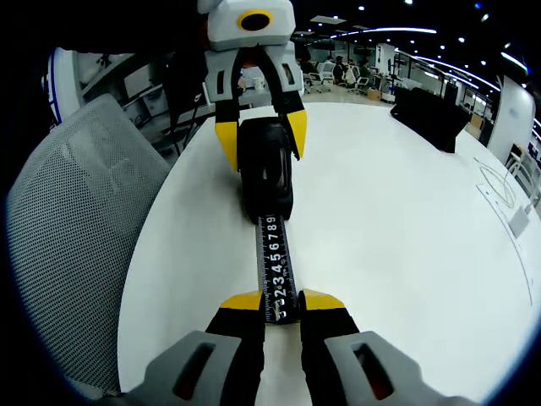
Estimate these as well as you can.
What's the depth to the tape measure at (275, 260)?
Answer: It's about 5.4 in away.
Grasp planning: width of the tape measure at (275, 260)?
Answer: That'd be about 1.0 in.
